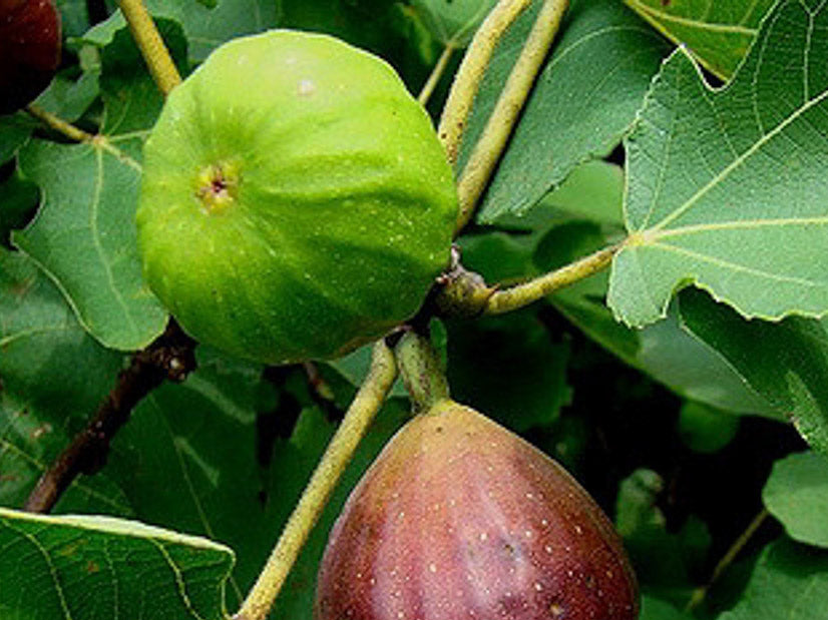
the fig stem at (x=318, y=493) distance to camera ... 15.5 in.
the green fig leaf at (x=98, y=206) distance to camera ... 18.2 in.
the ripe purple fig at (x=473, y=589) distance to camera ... 14.7 in.
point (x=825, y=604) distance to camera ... 18.9 in.
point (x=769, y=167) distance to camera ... 15.1 in.
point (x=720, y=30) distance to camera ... 17.1 in.
